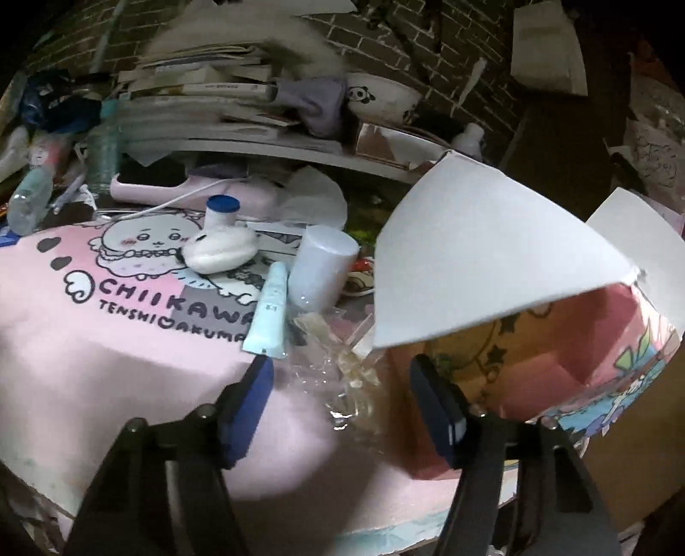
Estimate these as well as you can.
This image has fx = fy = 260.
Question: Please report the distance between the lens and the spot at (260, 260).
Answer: Close to 8.4 in.

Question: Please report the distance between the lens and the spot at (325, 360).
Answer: Close to 6.2 in.

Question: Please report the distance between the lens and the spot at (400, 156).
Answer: Close to 11.3 in.

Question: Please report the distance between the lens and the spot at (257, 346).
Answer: Close to 5.5 in.

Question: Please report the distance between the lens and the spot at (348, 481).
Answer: Close to 3.9 in.

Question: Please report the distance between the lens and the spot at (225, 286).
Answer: Close to 6.8 in.

